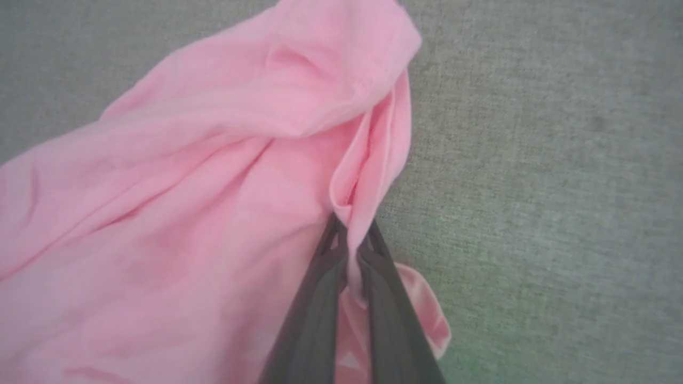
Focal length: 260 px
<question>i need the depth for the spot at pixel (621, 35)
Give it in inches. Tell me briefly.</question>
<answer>The spot at pixel (621, 35) sits 3.6in from the camera.</answer>
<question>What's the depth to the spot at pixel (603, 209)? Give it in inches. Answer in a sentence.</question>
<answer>In camera coordinates, the spot at pixel (603, 209) has a depth of 3.6in.</answer>
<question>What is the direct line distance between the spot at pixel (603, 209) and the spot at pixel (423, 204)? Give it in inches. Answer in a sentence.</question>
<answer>The straight-line distance between the spot at pixel (603, 209) and the spot at pixel (423, 204) is 2.5in.</answer>
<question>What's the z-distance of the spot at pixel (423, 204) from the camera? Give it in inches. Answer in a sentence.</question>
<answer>In camera coordinates, the spot at pixel (423, 204) has a depth of 4.1in.</answer>
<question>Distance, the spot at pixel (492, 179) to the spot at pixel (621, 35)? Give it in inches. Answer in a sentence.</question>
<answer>A string stretched from the spot at pixel (492, 179) to the spot at pixel (621, 35) would measure 2.9in.</answer>
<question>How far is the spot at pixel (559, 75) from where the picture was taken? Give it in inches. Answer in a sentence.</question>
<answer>From the viewpoint of this photo, the spot at pixel (559, 75) is 3.8in away.</answer>
